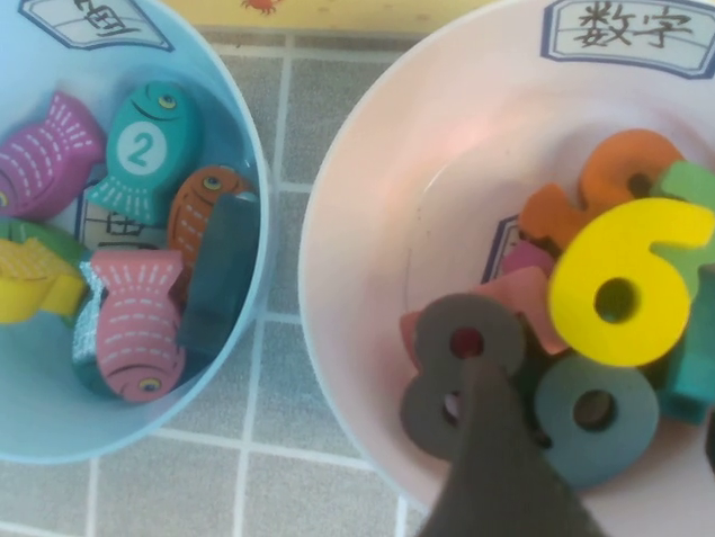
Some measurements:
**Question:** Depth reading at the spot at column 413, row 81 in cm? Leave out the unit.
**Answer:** 15.4

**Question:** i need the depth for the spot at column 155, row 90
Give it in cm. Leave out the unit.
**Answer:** 19.2

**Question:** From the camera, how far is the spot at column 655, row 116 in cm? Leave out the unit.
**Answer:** 17.2

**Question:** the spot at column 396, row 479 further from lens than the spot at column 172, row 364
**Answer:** No.

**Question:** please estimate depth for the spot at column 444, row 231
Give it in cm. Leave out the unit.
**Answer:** 18.8

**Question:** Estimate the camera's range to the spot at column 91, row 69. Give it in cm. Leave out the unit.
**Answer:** 19.7

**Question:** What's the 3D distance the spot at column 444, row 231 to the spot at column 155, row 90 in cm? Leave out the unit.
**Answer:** 9.0

